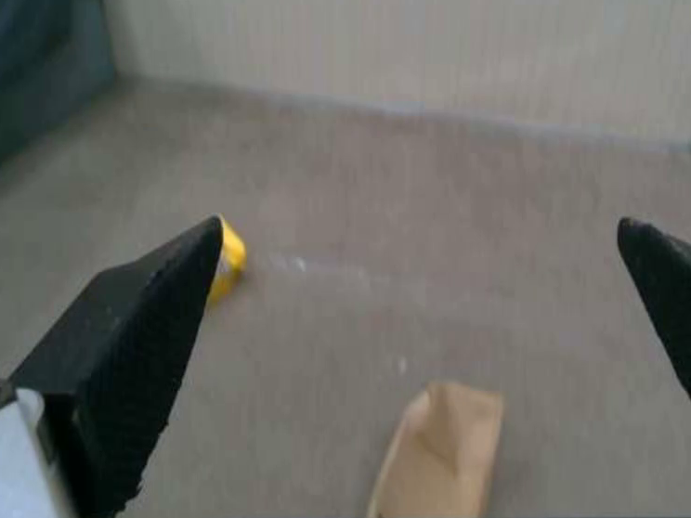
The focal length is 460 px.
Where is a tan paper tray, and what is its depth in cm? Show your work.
Location: (444, 453)
Edge pixels: (389, 445), (492, 468)
Size in pixels = sqrt((492 - 389)^2 + (468 - 445)^2) = 106 px
Physical size ≈ 9.1 cm
Distance from the camera = focal length * physical size / size in pixels = 460 * 9.1 / 106 = 39.5 cm
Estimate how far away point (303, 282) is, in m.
0.584
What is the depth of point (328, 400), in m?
0.461
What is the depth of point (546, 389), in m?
0.480
